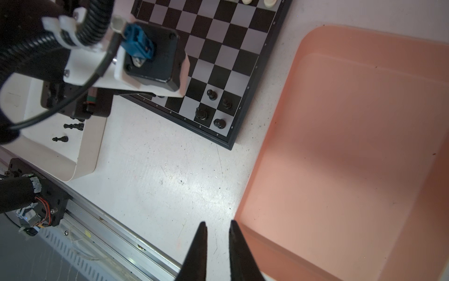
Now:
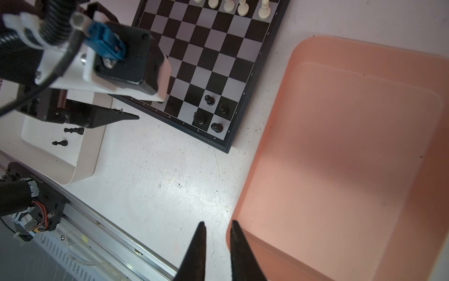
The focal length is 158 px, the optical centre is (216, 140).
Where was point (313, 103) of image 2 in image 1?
[321, 98]
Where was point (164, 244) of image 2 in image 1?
[167, 240]
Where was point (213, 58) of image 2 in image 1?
[215, 50]
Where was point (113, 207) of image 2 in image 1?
[115, 204]
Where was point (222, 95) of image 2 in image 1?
[224, 89]
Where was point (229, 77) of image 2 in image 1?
[232, 70]
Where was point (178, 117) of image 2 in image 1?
[179, 113]
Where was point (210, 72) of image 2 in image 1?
[213, 65]
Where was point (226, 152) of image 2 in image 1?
[229, 148]
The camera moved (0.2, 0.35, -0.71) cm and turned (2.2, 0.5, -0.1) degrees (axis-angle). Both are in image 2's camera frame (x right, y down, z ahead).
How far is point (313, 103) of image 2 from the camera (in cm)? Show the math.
Same point in image 1: (321, 98)
Lens distortion: small
Corrected for the turn = (321, 98) rotated by (-2.2, -0.5, 0.1) degrees = (318, 105)
Disparity in x = 318 − 313 = 5 px, too small to triangulate
Estimated depth ≈ 21.5 cm
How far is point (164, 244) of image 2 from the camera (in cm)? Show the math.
Same point in image 1: (167, 240)
Lens distortion: small, but non-square pixels can throw off triangulation
Estimated depth ≈ 26.8 cm
